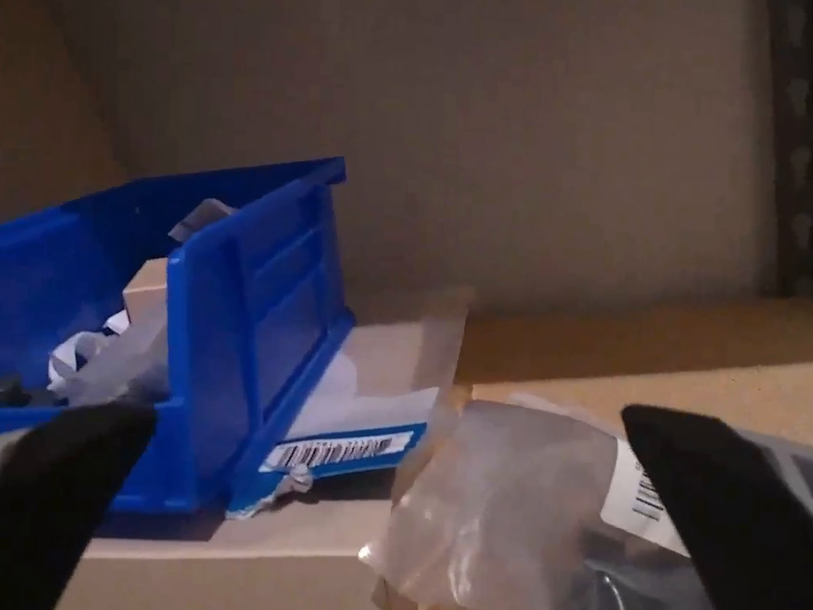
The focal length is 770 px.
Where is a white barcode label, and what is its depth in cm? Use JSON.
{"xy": [391, 441], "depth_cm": 23.0}
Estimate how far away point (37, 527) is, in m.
0.09
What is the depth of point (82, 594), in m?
0.20
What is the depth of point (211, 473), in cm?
20.2
